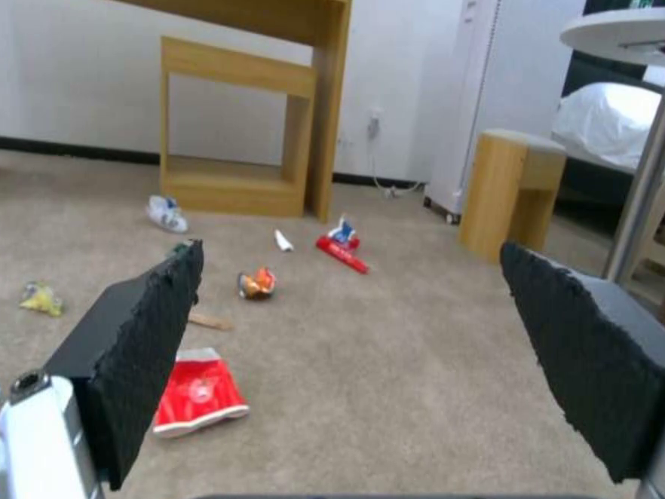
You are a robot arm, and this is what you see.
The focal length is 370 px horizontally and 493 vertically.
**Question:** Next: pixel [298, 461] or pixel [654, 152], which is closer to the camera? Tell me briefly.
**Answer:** Pixel [298, 461] is in front.

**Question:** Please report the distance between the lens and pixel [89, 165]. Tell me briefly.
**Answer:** Approximately 5.5 ft.

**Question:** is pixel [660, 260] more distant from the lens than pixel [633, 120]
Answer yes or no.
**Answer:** no

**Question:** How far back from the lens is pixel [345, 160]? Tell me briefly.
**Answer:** The camera is 7.4 ft from pixel [345, 160].

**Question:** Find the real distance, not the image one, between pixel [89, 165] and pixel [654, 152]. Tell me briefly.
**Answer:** approx 7.6 ft

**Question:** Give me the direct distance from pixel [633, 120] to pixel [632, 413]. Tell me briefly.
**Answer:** approx 9.0 ft

